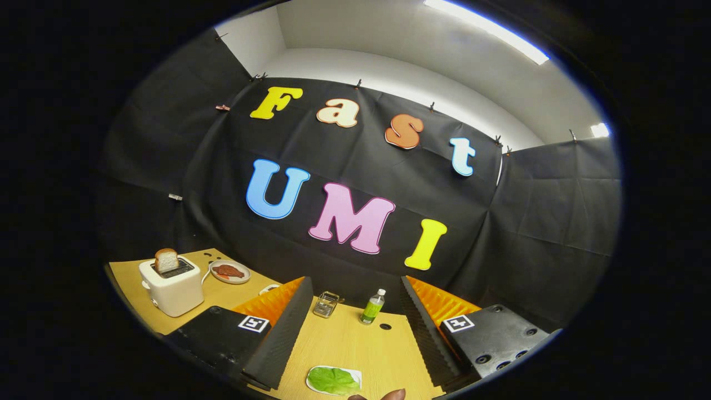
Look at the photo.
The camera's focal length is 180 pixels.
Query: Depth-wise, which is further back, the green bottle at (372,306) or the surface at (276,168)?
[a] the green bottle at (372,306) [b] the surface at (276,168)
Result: [b] the surface at (276,168)
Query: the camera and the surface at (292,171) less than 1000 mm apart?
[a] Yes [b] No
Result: [a] Yes
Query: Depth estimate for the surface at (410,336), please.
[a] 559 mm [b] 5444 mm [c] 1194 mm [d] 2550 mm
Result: [a] 559 mm
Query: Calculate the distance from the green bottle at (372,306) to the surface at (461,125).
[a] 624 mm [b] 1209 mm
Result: [b] 1209 mm
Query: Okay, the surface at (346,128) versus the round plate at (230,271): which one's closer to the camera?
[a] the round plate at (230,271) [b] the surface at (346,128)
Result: [a] the round plate at (230,271)
